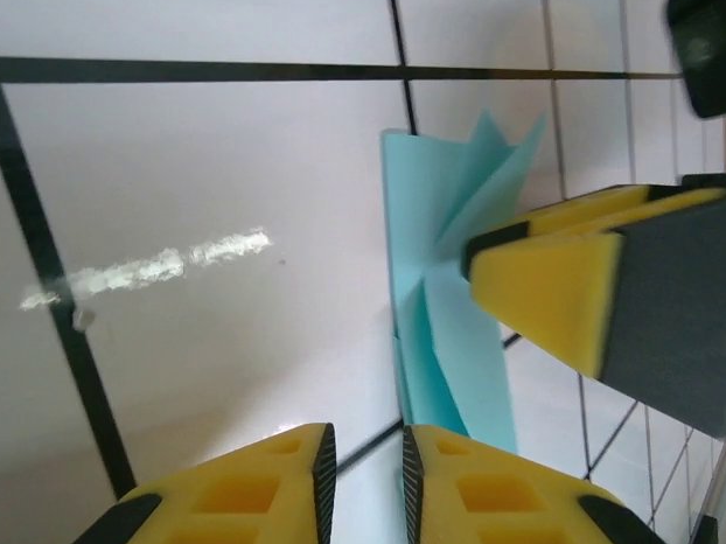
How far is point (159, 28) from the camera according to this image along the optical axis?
88mm

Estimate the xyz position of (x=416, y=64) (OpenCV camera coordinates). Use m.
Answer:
(0.016, -0.062, 0.139)

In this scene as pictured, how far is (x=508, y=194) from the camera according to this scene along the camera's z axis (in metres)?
0.171

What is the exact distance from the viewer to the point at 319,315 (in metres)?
0.116

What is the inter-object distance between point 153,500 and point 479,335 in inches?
4.79

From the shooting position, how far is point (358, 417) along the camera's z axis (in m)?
0.126

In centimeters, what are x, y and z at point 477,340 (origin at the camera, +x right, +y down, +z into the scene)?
(4.0, 2.4, 16.1)

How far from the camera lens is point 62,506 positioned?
7.8 centimetres

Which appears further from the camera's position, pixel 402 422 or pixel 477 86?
pixel 477 86

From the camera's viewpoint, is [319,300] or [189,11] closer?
[189,11]

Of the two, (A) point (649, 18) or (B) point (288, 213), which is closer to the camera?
(B) point (288, 213)

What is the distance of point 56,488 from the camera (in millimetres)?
78

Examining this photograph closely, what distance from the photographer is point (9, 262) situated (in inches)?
2.87

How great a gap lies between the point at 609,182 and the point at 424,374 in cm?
17.8

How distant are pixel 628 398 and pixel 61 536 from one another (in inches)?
11.80

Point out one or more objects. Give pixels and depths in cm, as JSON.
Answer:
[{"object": "paper", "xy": [441, 263], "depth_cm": 14.8}]

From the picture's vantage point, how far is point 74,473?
3.13 inches

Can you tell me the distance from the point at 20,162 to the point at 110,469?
55 mm
